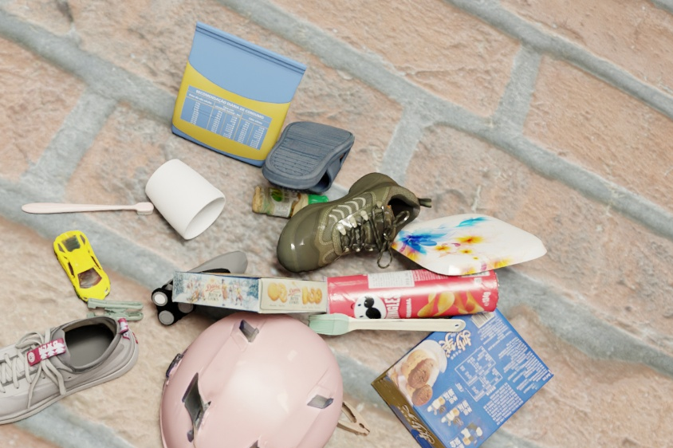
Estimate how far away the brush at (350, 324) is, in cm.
99.8
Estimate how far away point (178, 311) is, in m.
0.98
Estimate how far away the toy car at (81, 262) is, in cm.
99.1
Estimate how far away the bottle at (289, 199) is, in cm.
108.3
